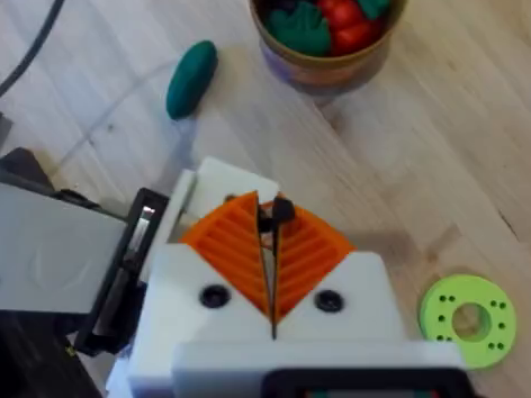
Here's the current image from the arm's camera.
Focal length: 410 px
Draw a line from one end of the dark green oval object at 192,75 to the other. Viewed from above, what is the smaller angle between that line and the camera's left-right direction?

around 65 degrees

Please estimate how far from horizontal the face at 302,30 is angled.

around 10 degrees

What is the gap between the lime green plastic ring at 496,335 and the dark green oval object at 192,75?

around 30.0 cm

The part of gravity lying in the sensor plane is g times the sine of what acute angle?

around 5 degrees

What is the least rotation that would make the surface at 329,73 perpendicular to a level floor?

around 6 degrees

